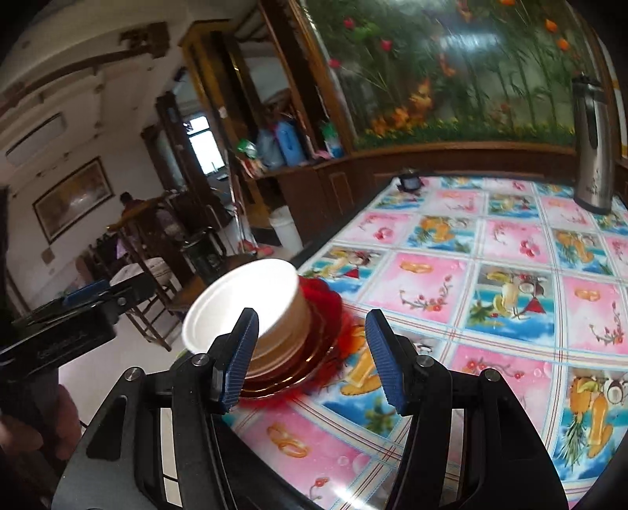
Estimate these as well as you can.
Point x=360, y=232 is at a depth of 19.7 inches.
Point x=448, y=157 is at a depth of 42.3 inches.
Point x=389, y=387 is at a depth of 2.9 inches.
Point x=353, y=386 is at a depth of 8.7 inches.
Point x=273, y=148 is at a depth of 67.9 inches.
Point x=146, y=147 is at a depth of 146.3 inches.
